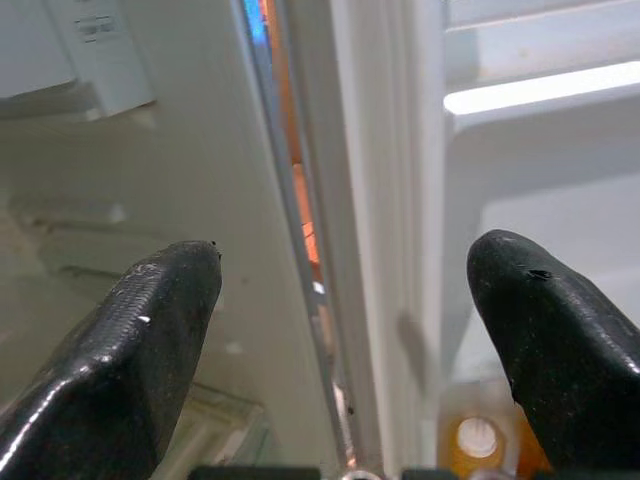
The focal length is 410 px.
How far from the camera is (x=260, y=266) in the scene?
13.48 inches

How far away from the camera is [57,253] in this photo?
0.442 meters

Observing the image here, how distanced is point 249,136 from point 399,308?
14.9 centimetres

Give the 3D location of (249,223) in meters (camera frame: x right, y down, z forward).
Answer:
(-0.057, -0.013, 0.319)

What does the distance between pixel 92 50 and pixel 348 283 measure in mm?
229

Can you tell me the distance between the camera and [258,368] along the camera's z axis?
426 millimetres

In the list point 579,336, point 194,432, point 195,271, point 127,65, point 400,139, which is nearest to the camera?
point 579,336

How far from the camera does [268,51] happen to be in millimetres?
240

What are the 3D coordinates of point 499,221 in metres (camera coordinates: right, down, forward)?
(0.131, -0.013, 0.300)

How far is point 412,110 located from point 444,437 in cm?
39.1

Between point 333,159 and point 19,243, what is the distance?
40.0 cm

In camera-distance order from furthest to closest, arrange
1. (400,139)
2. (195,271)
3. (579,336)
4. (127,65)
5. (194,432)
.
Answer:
1. (194,432)
2. (127,65)
3. (400,139)
4. (195,271)
5. (579,336)

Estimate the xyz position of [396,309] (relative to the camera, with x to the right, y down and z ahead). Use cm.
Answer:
(4.7, 4.4, 26.0)

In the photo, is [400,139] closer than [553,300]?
No

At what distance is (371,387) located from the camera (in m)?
0.351

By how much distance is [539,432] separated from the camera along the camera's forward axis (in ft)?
0.248

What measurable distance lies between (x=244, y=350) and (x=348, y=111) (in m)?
0.284

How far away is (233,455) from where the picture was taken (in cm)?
42.8

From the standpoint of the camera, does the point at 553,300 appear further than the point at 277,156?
No

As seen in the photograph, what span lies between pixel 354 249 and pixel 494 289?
19.2 cm

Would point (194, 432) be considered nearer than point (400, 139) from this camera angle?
No

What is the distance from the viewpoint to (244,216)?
317 mm

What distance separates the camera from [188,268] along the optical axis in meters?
0.082
